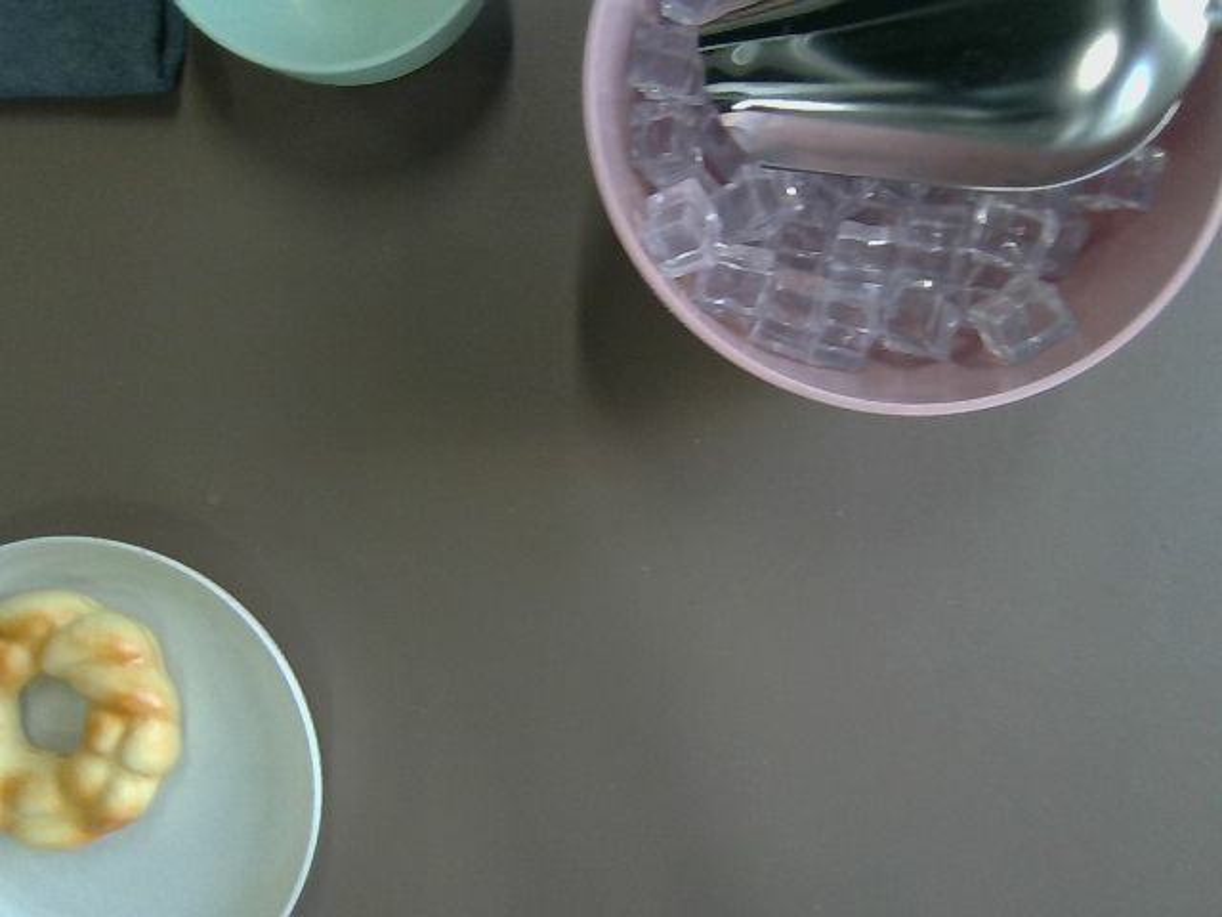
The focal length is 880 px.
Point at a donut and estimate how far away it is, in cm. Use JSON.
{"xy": [62, 801], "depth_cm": 34.9}
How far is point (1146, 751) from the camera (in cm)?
35.1
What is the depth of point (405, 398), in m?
0.36
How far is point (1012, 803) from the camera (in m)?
0.35
